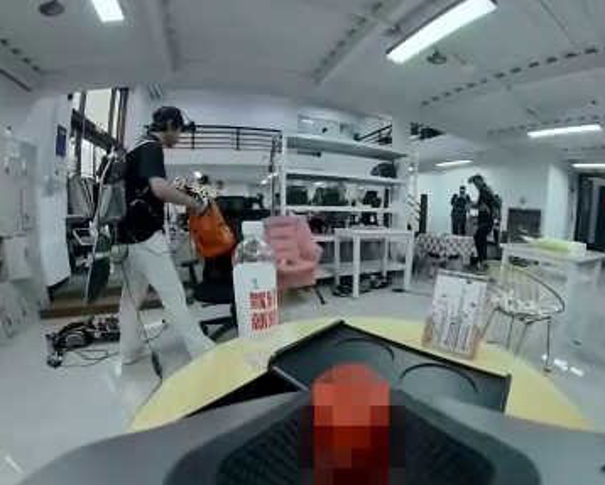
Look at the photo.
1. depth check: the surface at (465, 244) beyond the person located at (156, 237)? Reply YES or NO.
YES.
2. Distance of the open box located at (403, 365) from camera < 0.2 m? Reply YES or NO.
NO.
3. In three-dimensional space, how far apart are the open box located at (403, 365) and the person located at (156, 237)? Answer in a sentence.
It's about 1.49 m.
